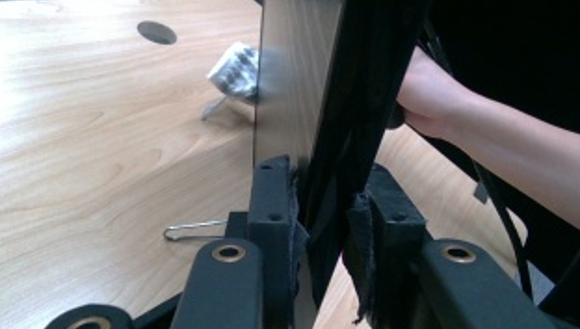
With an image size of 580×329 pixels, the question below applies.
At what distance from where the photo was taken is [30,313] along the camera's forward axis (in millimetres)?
235

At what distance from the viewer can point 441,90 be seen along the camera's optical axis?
0.41m

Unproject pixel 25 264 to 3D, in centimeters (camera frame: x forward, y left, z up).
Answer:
(25.2, 17.2, -6.5)

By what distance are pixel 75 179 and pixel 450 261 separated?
31.2cm

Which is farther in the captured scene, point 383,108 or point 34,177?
point 34,177

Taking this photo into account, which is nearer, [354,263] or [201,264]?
[201,264]

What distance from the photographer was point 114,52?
1.457 ft

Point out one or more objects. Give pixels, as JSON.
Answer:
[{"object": "thin wire clip", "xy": [192, 233]}, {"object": "board", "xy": [305, 84]}]

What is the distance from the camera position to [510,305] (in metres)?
0.06

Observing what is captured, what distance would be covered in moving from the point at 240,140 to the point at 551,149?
299 mm

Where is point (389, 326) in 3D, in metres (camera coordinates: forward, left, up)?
(0.084, -0.021, -0.034)

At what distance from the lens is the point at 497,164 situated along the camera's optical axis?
1.339 feet

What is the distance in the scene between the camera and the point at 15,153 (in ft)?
1.00

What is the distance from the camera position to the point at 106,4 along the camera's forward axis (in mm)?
504

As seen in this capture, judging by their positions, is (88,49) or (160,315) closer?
(160,315)

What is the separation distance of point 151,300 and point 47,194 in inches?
4.46

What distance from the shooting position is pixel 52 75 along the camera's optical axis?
380 millimetres

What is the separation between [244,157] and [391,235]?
1.135 ft
